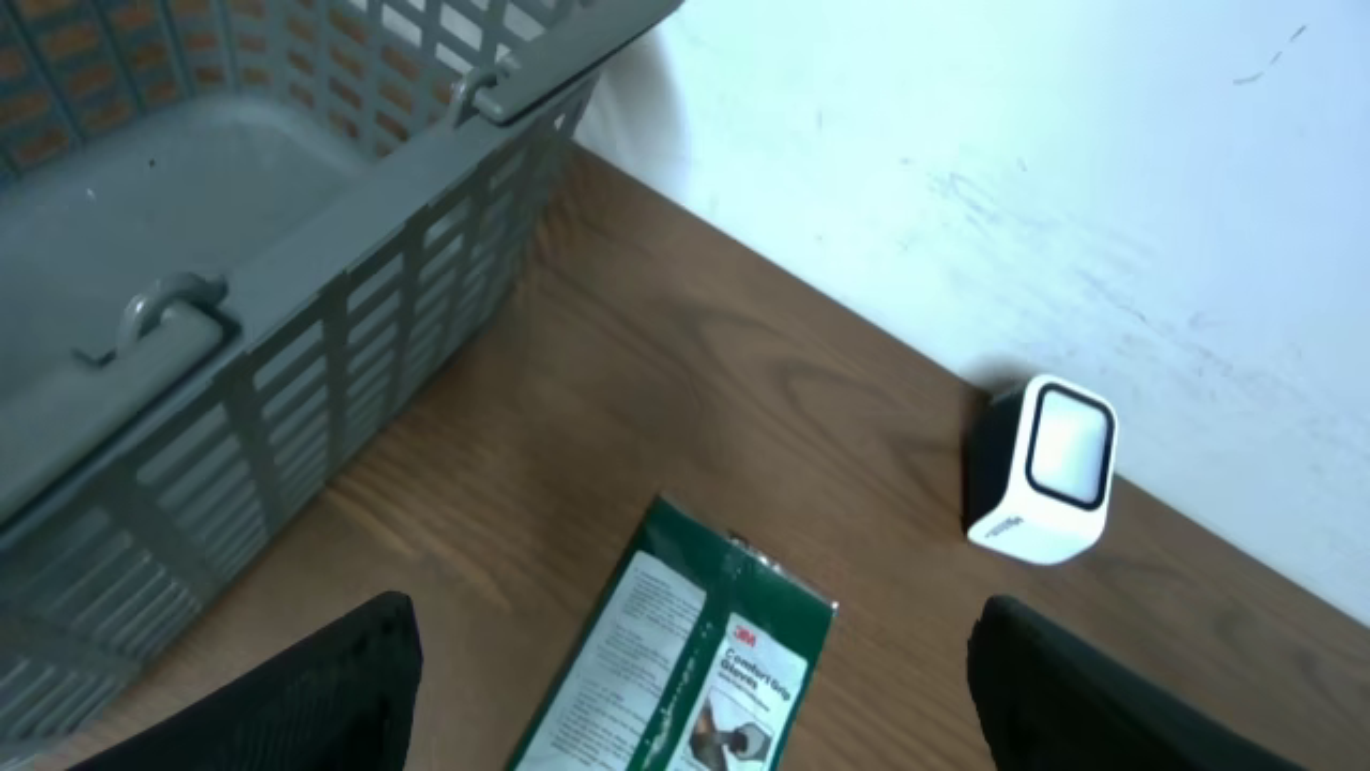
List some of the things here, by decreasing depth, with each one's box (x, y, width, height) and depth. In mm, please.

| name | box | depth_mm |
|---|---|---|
| black and white device | [963, 375, 154, 190] | 505 |
| gray plastic basket | [0, 0, 679, 767] | 416 |
| green glove package | [509, 499, 328, 272] | 413 |

